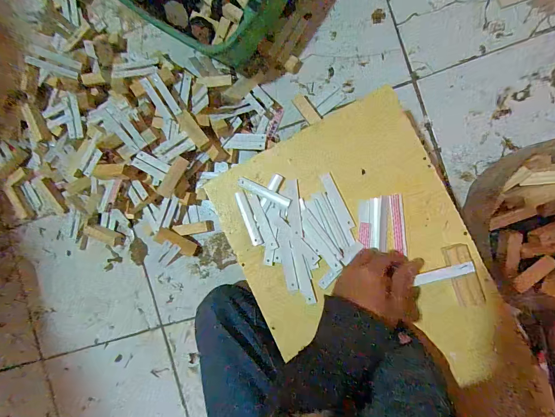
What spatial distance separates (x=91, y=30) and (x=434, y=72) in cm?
68.3

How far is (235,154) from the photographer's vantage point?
1.827ft

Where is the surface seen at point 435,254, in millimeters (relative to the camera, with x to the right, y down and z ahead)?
(208, 60, 383)

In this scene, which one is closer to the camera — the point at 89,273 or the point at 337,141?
the point at 337,141

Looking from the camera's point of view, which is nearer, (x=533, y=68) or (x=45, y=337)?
(x=533, y=68)

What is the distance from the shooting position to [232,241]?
437mm

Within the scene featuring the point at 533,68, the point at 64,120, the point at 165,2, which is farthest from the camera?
the point at 64,120

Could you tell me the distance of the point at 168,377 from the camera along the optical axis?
1.967ft

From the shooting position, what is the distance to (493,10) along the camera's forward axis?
19.20 inches

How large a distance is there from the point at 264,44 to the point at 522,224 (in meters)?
0.53

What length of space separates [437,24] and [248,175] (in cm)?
42.5

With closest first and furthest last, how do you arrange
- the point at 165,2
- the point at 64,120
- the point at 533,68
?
1. the point at 533,68
2. the point at 165,2
3. the point at 64,120

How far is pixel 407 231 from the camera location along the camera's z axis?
39.1 centimetres

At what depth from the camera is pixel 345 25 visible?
0.53 meters

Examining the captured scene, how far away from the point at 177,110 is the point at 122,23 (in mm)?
268

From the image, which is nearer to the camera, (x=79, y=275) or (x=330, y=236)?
(x=330, y=236)

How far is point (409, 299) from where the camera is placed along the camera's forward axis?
1.256 ft

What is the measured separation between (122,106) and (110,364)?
0.53m

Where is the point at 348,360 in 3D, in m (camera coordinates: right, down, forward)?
(0.087, 0.185, 0.355)

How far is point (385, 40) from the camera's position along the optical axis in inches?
20.46

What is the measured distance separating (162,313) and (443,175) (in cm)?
59.5

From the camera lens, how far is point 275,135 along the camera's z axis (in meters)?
0.56

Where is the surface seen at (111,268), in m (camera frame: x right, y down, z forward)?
(-0.353, 0.127, 0.621)
